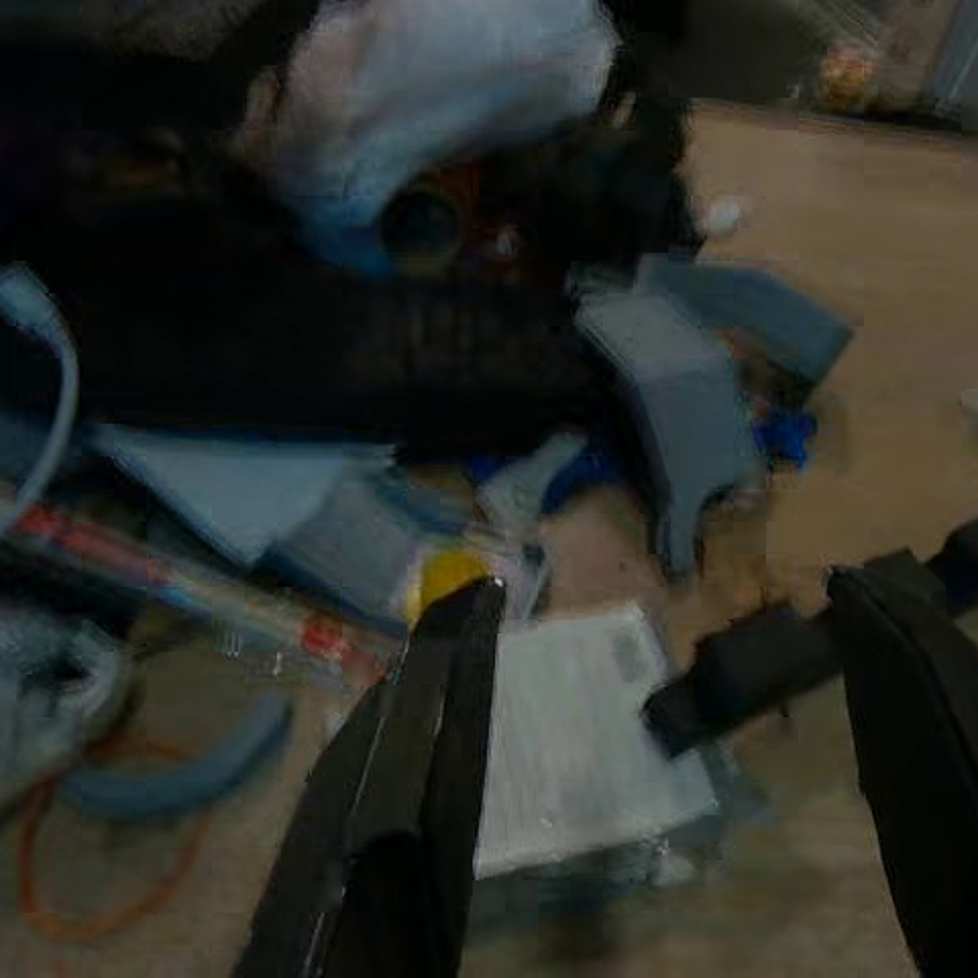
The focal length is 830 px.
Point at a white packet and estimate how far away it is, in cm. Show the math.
Location: (573, 742)
Endpoints: (559, 618), (625, 891)
Span in the image = √((625 - 559)² + (891 - 618)²) = 281 px
True span ≈ 7.5 cm
Depth = focal length · true span / span in the image = 830 · 7.5 / 281 = 22.2 cm
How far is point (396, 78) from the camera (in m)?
0.30
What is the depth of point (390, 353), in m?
0.28
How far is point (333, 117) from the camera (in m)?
0.30
